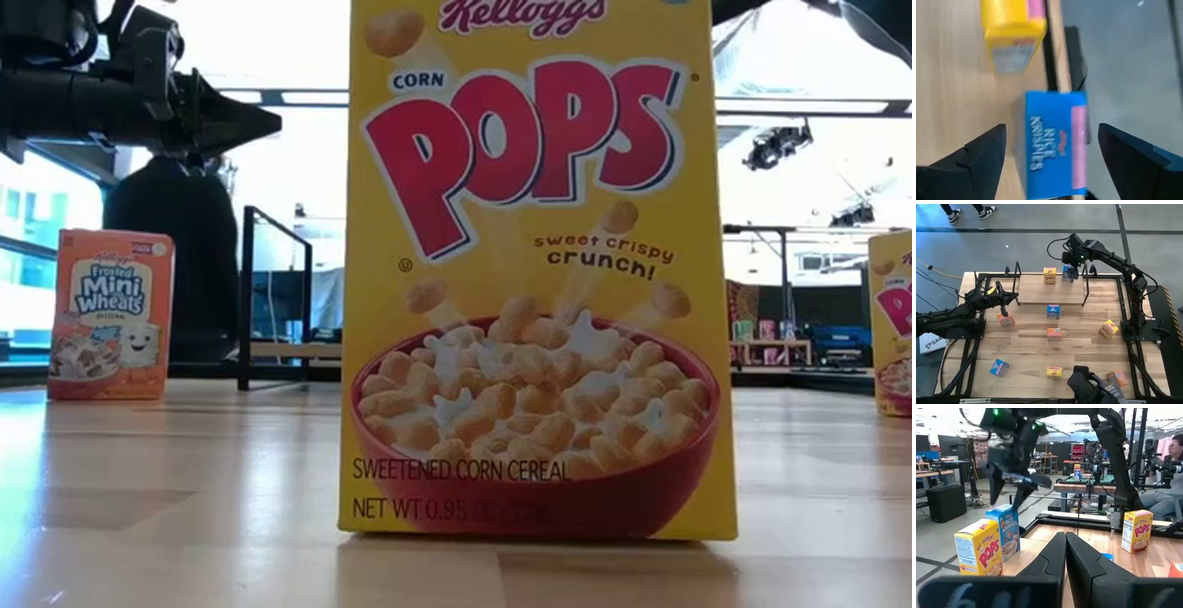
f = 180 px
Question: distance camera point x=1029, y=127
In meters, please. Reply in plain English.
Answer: Looking through the camera, point x=1029, y=127 is about 0.118 m away.

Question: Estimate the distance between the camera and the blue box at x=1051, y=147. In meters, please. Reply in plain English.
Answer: In this image, the depth of the blue box at x=1051, y=147 is roughly 0.119 m.

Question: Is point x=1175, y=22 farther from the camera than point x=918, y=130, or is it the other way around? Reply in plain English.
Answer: Of the pair point x=1175, y=22 and point x=918, y=130, the one farther out is point x=1175, y=22.

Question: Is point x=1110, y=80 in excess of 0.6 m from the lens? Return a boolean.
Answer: true

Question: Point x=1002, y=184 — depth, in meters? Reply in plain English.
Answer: Point x=1002, y=184 is at a depth of 0.227 m.

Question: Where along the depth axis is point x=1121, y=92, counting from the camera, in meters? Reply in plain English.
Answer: The distance from the camera to point x=1121, y=92 comes out to 1.360 m.

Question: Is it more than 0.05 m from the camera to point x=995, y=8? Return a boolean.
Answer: true

